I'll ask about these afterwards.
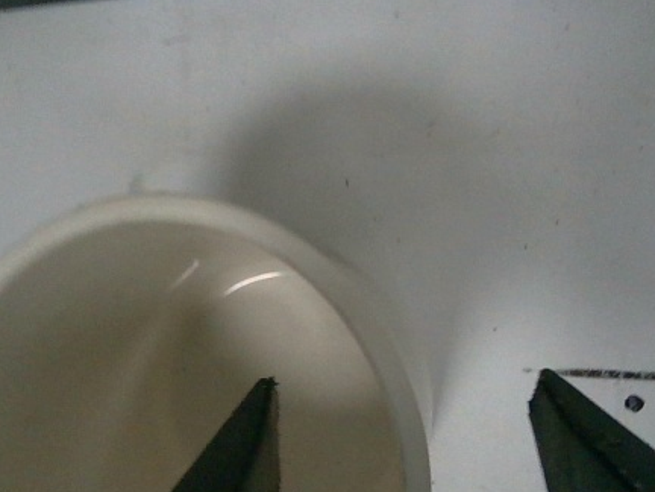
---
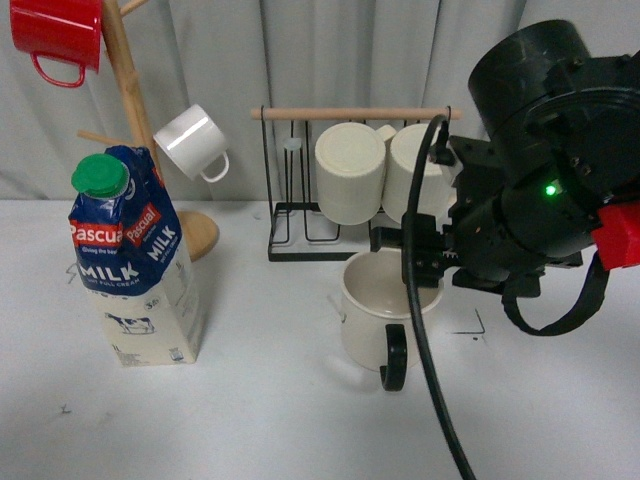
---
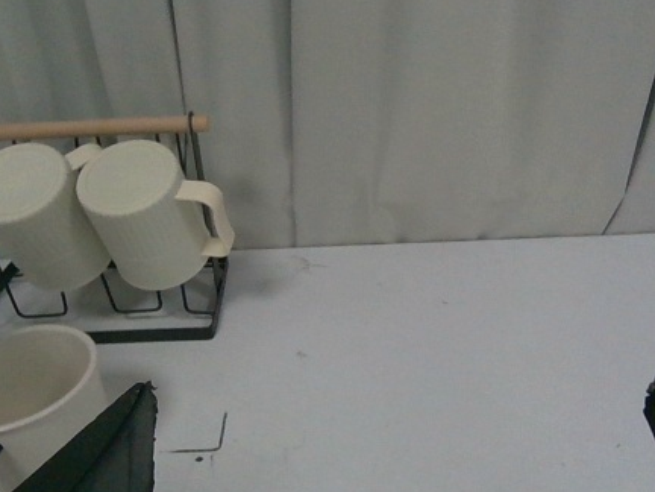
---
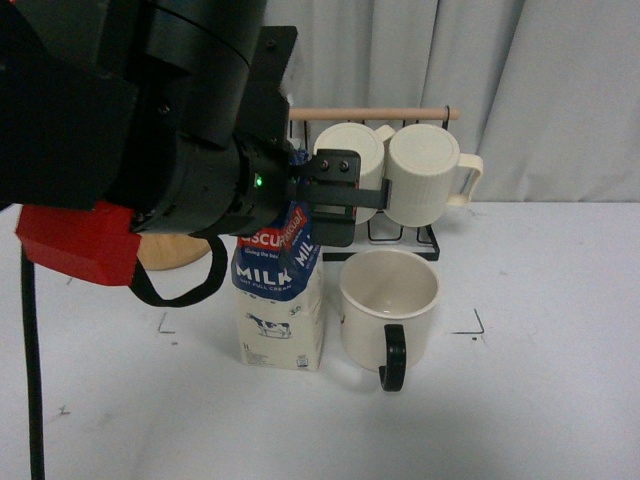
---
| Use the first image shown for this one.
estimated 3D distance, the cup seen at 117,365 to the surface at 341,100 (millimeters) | 101 |
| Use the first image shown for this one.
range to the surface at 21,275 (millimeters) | 111 |
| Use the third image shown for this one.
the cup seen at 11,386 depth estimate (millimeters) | 406 |
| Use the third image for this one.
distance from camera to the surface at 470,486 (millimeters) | 389 |
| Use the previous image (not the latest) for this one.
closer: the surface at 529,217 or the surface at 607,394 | surface at 607,394 |
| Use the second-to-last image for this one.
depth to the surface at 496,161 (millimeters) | 587 |
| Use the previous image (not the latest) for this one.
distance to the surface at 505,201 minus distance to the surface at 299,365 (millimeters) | 124 |
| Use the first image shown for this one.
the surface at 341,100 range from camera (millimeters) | 187 |
